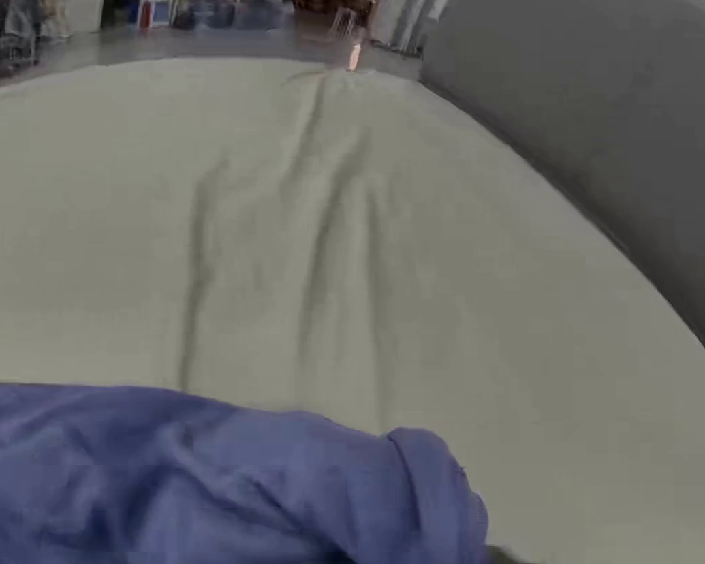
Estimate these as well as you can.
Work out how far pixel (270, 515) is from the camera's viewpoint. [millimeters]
roughly 133 mm
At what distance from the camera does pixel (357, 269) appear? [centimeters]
roughly 35.1 cm
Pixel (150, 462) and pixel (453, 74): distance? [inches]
roughly 44.7 in
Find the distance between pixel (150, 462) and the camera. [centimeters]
roughly 14.7 cm
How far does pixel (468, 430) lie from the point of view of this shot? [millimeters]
roughly 245 mm
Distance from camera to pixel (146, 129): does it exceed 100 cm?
no
